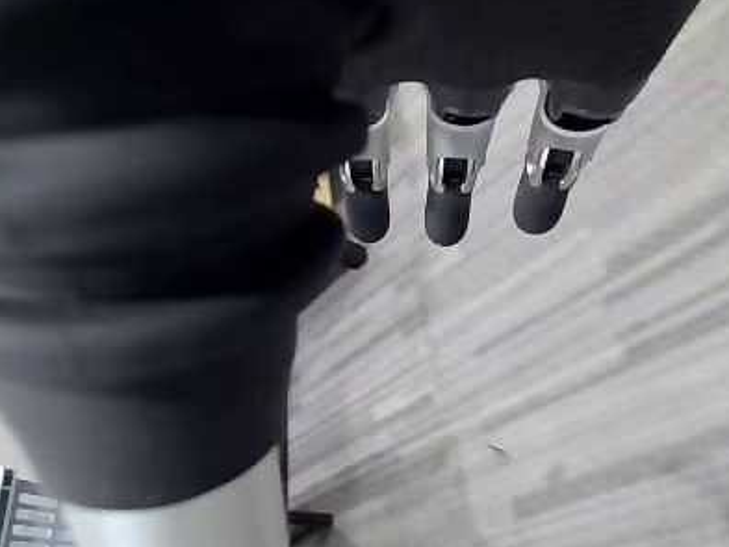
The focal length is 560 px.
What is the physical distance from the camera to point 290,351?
2.86 inches

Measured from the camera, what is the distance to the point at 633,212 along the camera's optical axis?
649mm

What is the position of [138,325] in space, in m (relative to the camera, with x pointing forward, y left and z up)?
(0.056, 0.023, -0.005)

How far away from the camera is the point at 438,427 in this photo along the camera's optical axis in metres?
0.761

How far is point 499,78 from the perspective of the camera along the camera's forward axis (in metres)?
0.099

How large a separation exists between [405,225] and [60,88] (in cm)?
91.7

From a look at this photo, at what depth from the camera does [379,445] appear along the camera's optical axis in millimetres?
835

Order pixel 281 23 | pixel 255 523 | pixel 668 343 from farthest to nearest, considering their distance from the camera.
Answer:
pixel 668 343, pixel 255 523, pixel 281 23

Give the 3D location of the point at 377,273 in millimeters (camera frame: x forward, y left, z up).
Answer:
(969, -22, -1)

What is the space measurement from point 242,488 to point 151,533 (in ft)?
0.041

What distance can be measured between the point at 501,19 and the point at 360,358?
0.876 meters

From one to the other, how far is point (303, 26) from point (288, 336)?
3.5 cm

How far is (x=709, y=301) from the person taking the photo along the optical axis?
558mm

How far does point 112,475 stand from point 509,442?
0.668 metres

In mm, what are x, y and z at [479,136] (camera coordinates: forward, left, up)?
(153, -31, 37)

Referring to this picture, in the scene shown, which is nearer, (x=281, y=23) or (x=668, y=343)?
(x=281, y=23)

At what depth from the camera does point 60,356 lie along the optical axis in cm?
5.6

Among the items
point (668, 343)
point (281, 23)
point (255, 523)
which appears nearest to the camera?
point (281, 23)

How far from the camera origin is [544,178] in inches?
6.37

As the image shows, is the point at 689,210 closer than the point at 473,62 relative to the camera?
No

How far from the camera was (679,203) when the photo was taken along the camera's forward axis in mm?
614

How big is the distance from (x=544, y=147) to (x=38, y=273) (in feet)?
0.435

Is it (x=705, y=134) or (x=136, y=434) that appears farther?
(x=705, y=134)
